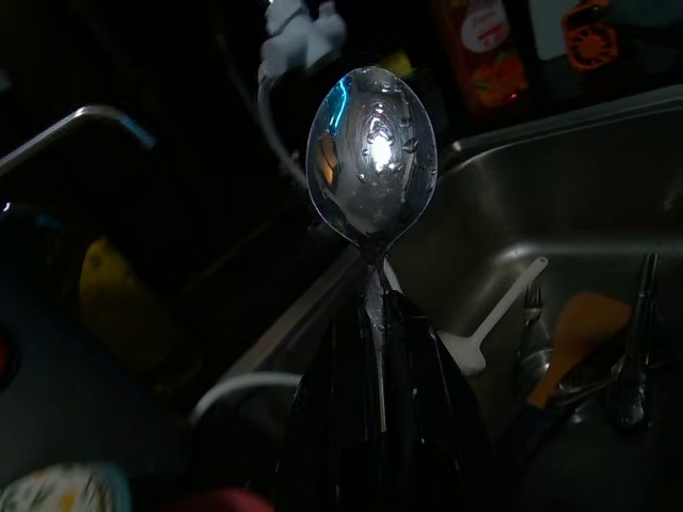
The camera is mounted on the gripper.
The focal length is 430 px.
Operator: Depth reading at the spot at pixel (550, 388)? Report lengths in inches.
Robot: roughly 19.1 inches
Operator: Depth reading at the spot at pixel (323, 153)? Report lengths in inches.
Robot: roughly 5.1 inches
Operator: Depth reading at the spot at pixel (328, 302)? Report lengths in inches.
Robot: roughly 19.8 inches
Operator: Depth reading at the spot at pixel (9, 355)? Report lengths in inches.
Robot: roughly 9.3 inches
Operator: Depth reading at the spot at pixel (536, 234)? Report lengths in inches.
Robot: roughly 26.4 inches
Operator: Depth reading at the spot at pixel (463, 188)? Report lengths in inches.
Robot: roughly 25.5 inches
